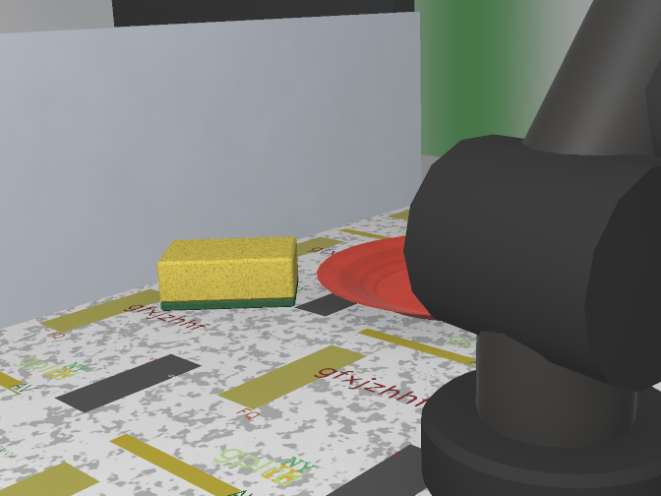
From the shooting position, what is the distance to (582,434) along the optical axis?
380 millimetres

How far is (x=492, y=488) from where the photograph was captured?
1.219ft

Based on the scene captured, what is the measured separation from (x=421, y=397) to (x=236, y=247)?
237 mm

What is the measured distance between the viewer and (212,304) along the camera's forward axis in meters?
0.675

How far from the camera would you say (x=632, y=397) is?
1.281ft

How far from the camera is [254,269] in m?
0.667

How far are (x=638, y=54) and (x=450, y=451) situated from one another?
186mm

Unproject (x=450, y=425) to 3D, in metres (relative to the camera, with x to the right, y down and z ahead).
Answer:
(0.054, 0.080, 0.406)

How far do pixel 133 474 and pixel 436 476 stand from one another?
0.151 m

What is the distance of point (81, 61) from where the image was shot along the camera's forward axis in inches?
30.84

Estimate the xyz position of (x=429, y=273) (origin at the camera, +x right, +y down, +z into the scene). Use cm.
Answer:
(4.4, 1.1, 40.0)

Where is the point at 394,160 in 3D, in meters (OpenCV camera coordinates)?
(0.080, -0.108, 1.122)

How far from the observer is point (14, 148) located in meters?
0.751

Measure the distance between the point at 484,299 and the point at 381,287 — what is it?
32.5 centimetres

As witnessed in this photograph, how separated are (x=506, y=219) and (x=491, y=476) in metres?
0.106

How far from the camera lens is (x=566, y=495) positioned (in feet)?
1.179

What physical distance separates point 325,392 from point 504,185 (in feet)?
0.674

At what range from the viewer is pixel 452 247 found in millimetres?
384
